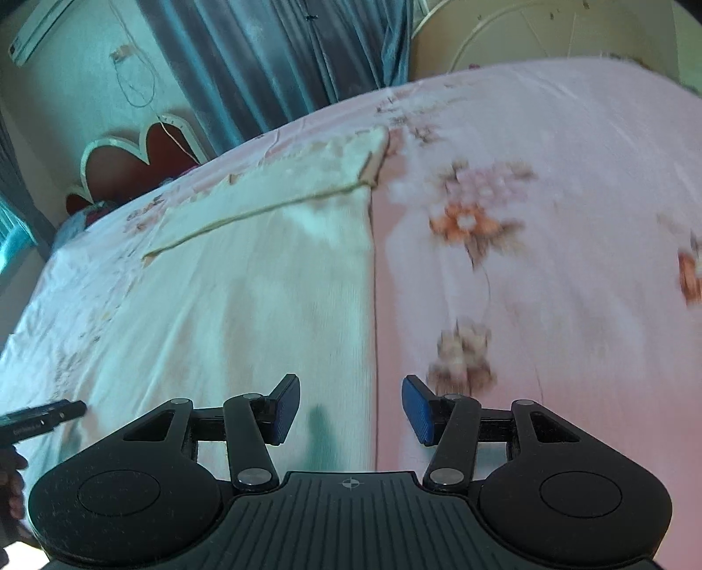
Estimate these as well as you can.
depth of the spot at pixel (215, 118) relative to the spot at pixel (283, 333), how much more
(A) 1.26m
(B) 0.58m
A
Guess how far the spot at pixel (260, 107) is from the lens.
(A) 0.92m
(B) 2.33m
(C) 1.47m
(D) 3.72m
C
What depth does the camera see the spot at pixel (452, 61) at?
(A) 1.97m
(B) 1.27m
B
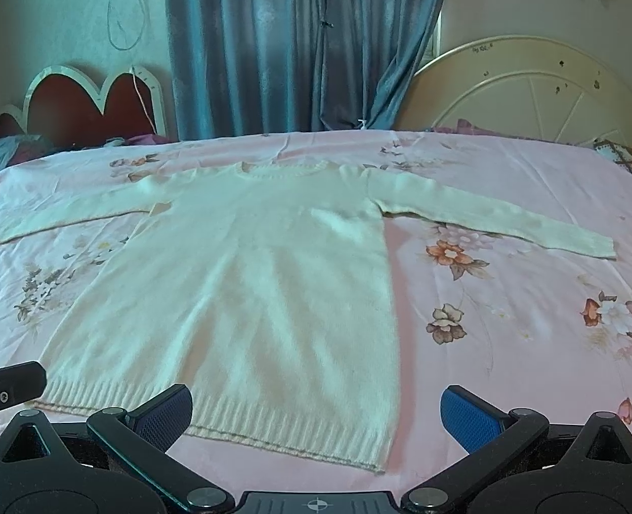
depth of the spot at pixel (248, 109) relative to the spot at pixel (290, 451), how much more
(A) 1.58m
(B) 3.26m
A
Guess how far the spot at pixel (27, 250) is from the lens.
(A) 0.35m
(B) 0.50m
B
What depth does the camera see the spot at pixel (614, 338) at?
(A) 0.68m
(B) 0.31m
B
